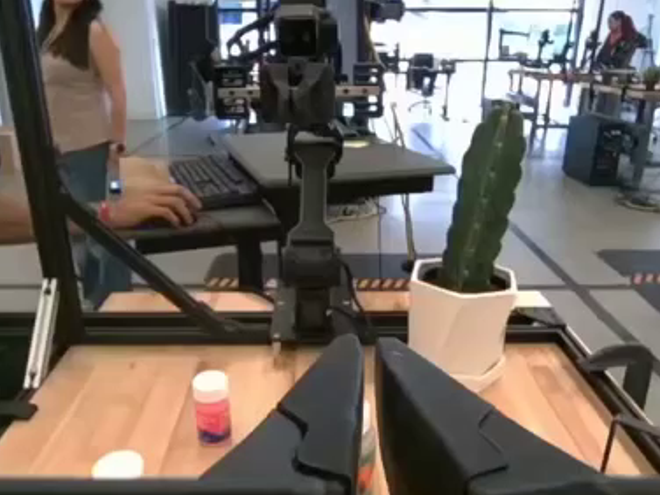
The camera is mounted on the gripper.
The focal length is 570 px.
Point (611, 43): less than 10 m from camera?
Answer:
Yes.
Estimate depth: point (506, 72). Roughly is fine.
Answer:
5.3 m.
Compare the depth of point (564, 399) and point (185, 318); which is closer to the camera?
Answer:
Point (564, 399).
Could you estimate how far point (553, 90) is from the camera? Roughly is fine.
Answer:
5.6 m.
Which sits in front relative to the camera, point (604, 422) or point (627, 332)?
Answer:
Point (604, 422).
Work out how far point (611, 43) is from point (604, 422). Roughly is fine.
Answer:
5.1 m.
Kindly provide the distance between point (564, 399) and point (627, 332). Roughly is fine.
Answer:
2.3 m.
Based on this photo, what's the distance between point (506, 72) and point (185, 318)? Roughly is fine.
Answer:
5.1 m.
